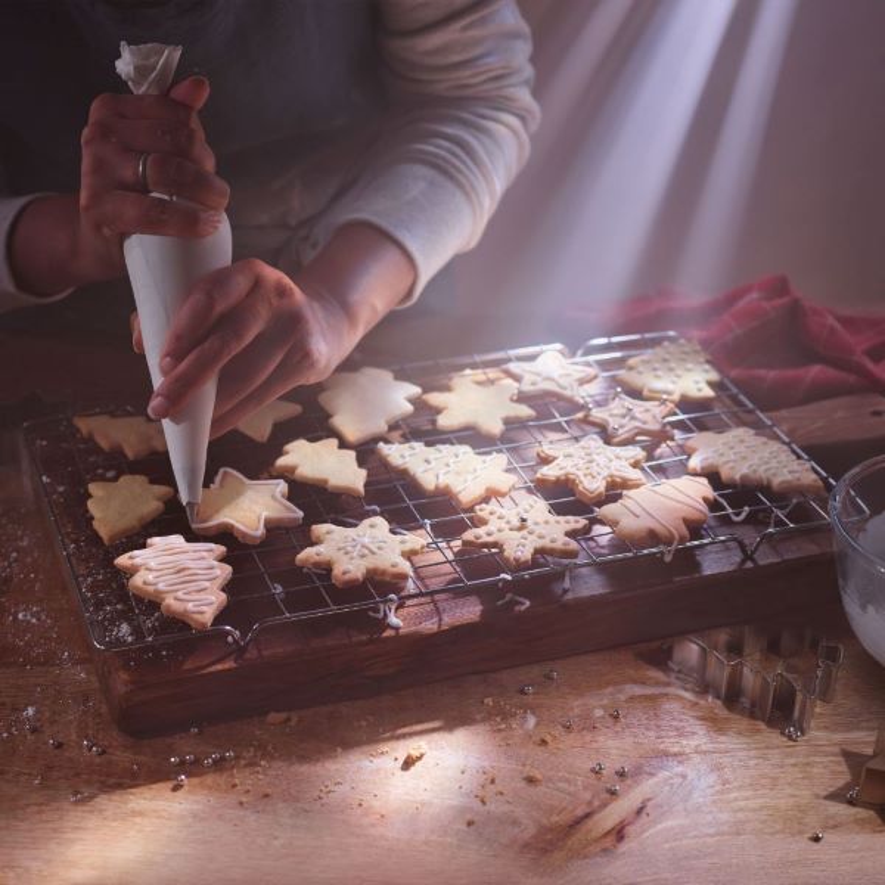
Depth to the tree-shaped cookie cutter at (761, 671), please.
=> 101.0 centimetres.
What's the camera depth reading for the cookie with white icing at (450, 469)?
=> 112.5 centimetres.
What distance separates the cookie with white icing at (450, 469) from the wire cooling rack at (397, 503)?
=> 3.8 centimetres.
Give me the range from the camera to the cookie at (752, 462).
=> 112.6 centimetres.
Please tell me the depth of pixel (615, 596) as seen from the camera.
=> 104.3 centimetres.
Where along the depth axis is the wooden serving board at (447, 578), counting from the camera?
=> 104.9 centimetres.
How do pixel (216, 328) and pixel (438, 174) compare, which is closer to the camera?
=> Pixel (216, 328).
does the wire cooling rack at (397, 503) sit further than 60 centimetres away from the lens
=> Yes.
